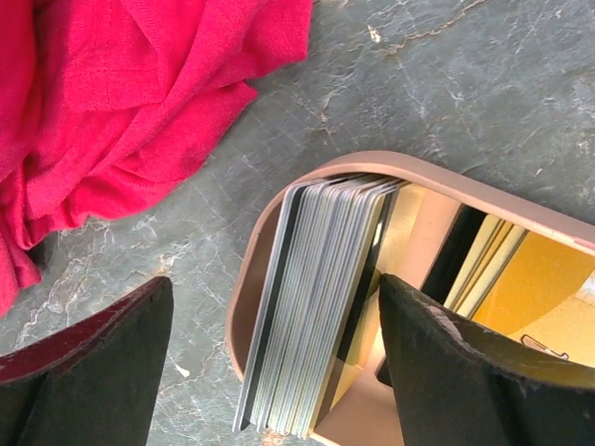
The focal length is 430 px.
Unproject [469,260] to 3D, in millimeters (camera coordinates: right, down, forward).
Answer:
(58, 13, 148)

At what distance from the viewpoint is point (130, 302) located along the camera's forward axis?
112 millimetres

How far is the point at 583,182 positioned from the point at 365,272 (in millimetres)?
84

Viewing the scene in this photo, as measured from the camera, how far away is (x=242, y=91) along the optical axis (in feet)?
0.499

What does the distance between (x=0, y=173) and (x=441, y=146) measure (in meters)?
0.159

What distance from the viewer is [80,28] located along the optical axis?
0.154m

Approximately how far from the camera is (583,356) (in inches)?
5.60

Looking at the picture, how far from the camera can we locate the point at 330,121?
16.4cm

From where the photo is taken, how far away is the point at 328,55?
15.8 centimetres

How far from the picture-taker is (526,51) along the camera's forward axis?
0.467 ft

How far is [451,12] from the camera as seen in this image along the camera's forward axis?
0.144m

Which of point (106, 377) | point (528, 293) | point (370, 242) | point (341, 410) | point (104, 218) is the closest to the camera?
point (106, 377)

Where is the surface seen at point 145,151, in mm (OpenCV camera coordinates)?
(-61, -29, 170)

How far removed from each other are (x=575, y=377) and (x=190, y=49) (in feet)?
0.427

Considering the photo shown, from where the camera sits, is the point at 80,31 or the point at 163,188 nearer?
the point at 80,31

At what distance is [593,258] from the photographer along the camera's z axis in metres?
0.133

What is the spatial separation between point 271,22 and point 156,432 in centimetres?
21.9

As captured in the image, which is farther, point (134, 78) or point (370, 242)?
point (134, 78)

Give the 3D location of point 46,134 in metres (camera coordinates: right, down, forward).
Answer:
(-0.100, -0.035, 0.167)

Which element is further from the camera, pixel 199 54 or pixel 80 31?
pixel 80 31

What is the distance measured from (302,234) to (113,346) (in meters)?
0.056

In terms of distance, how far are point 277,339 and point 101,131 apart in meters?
0.102

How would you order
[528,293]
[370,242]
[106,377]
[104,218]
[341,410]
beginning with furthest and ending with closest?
[104,218]
[341,410]
[528,293]
[370,242]
[106,377]
